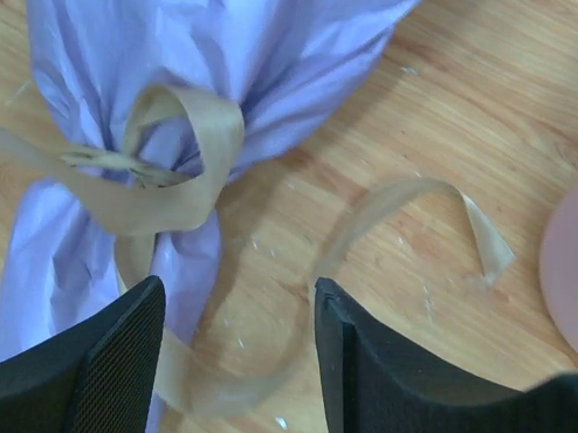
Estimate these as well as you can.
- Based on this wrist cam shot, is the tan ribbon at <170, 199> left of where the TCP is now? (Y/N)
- Y
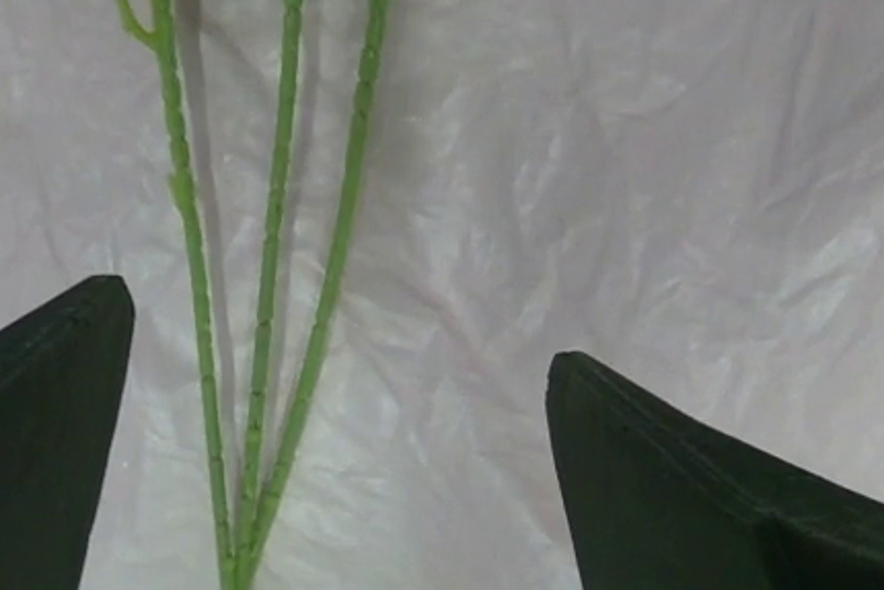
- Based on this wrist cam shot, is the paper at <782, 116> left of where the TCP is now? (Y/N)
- N
